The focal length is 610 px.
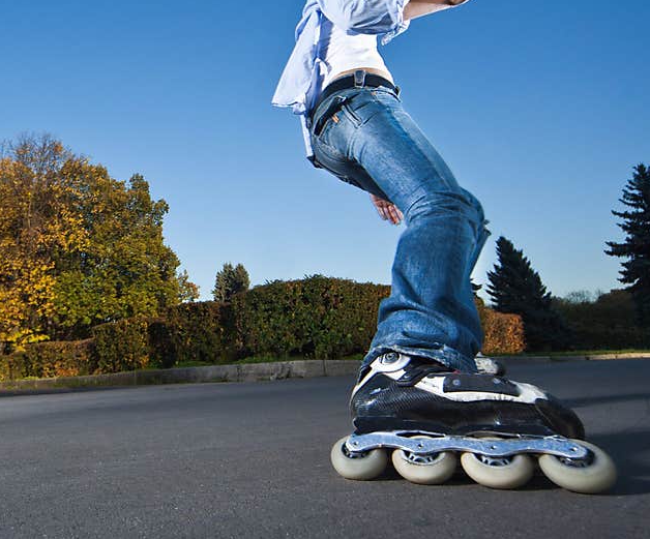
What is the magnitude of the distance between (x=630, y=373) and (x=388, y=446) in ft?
21.1

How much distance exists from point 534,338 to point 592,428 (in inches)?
1651

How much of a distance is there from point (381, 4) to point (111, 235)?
81.2ft

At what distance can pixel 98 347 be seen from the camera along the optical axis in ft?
53.3

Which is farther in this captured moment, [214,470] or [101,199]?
[101,199]

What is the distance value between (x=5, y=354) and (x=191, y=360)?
11.0 metres

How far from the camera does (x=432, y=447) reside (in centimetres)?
172

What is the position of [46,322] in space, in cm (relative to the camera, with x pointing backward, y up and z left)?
(-2333, -207, 1097)

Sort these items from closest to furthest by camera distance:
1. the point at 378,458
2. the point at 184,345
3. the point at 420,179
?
the point at 378,458, the point at 420,179, the point at 184,345

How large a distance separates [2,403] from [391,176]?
639 cm

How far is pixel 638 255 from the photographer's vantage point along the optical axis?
4091 cm

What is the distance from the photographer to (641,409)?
3610 millimetres

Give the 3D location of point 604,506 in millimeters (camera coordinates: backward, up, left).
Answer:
(-1399, -517, -610)

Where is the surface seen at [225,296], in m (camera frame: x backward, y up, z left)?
(-61.48, -2.71, 10.22)

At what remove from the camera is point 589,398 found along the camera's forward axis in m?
4.45

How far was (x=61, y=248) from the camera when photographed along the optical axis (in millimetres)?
22913

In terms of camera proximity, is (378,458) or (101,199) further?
(101,199)

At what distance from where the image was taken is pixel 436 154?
227 centimetres

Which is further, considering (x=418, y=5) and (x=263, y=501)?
(x=418, y=5)

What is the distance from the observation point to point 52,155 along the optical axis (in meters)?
23.2

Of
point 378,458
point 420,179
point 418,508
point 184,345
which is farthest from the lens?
point 184,345

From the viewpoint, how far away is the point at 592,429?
285 cm

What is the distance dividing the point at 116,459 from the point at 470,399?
1.45 m
